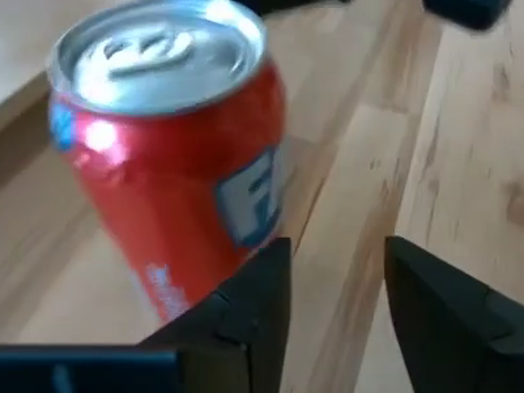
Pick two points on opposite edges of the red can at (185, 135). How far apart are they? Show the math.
True span ≈ 5.6 cm
Opposite edges: (87, 194), (280, 79)
Apparent span = √((280 - 87)² + (194 - 79)²) = 225 px
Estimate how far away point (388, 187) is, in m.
0.244
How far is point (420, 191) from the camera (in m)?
0.242
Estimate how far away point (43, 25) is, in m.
0.263
